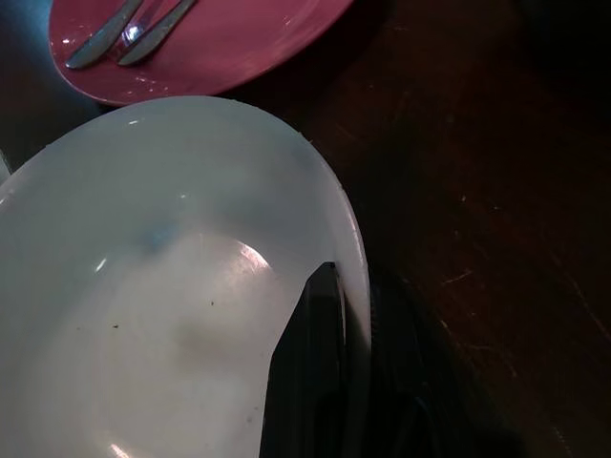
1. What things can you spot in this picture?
A white dish, a pink plate with metal cutlery on it, a dark tabletop and a black gripper are in view.
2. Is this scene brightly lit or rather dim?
Rather dim
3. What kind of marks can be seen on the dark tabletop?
Light scratches and scuffs
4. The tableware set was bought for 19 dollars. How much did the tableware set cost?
The tableware set cost 19 dollars.
5. How far off is the spot at pixel (367, 203) from whoever took this picture?
5.1 inches
